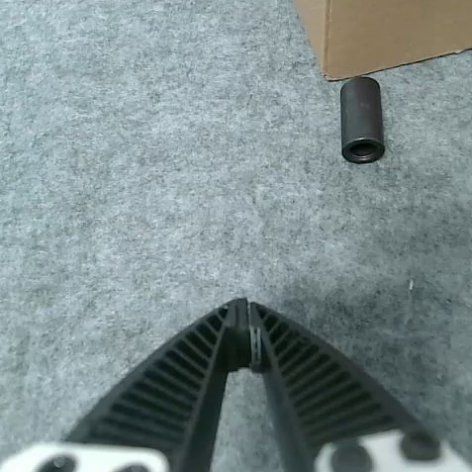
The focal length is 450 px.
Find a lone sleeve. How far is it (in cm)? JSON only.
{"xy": [363, 119], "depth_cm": 19.0}
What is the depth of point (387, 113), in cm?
20.9
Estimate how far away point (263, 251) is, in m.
0.183
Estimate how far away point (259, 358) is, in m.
0.114
